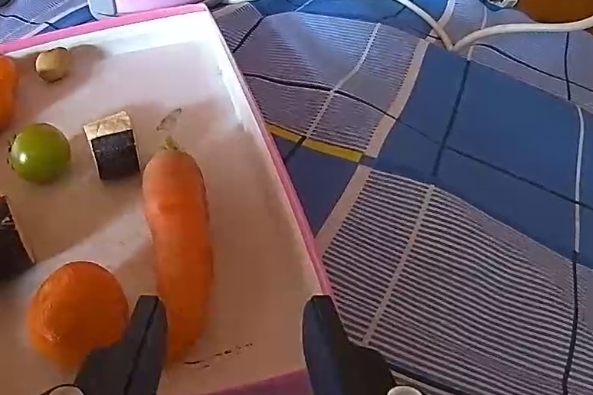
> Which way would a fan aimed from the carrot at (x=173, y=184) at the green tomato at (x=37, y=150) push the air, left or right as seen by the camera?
left
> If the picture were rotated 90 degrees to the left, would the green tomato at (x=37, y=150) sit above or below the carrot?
below
